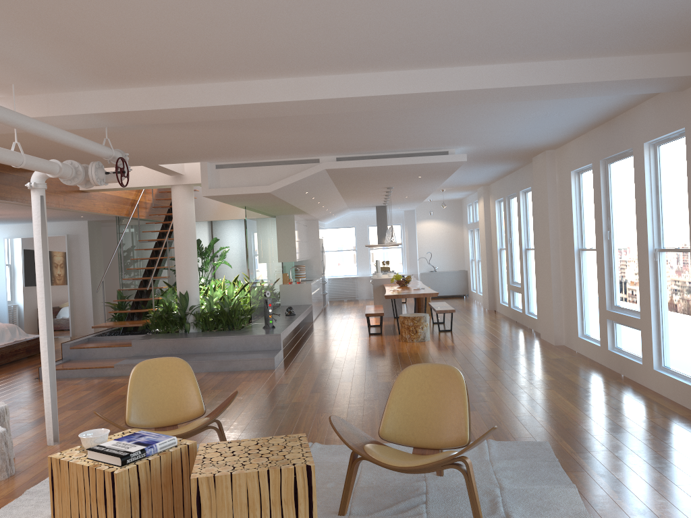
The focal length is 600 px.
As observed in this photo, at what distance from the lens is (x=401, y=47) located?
3.96 metres

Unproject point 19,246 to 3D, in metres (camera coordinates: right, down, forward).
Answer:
(-6.65, -0.26, 12.23)

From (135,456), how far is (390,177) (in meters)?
6.62

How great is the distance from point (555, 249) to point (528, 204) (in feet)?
6.90

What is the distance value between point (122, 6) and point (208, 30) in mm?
525

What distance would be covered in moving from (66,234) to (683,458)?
37.9ft

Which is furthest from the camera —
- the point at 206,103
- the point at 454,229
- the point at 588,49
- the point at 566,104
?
the point at 454,229

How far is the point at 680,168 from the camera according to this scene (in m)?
5.18

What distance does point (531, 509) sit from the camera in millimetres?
3287

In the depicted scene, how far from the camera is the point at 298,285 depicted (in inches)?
495

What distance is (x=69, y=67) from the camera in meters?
4.02

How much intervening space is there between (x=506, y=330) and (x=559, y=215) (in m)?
2.54

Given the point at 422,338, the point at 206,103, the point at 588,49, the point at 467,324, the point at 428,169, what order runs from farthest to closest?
1. the point at 467,324
2. the point at 422,338
3. the point at 428,169
4. the point at 206,103
5. the point at 588,49

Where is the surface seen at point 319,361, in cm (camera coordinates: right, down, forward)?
(-35, 138, 806)

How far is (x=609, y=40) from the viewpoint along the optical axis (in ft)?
13.2

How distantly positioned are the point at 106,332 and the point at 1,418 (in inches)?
201

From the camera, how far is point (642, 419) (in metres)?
4.80

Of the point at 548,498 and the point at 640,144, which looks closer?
the point at 548,498

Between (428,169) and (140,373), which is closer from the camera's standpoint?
(140,373)

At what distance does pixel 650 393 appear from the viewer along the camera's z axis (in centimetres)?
556

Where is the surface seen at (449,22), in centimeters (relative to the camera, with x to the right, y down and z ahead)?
(62, -140, 355)

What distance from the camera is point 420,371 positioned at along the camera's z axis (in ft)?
12.3

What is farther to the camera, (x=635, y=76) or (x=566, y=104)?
(x=566, y=104)
